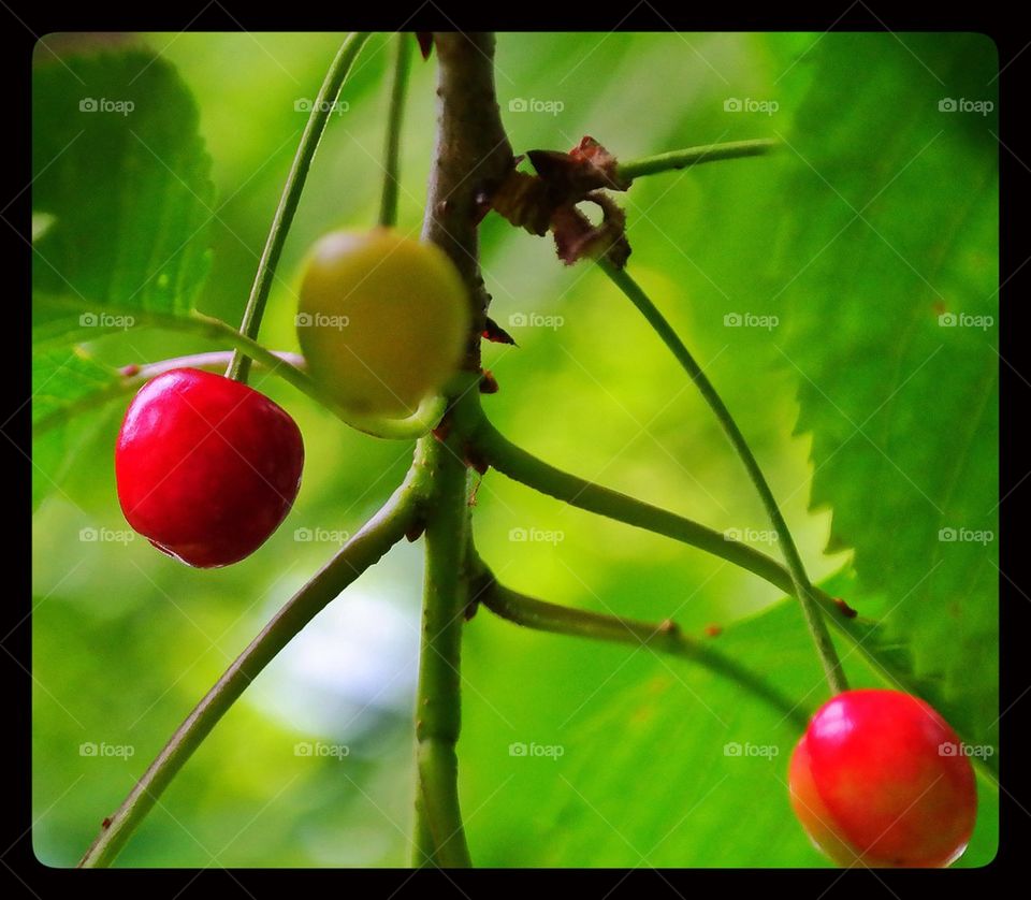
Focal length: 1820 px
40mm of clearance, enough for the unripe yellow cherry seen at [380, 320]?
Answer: Yes
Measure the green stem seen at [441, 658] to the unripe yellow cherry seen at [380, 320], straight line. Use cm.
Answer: 3
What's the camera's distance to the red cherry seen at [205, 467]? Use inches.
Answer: 7
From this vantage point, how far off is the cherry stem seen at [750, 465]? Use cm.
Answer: 18
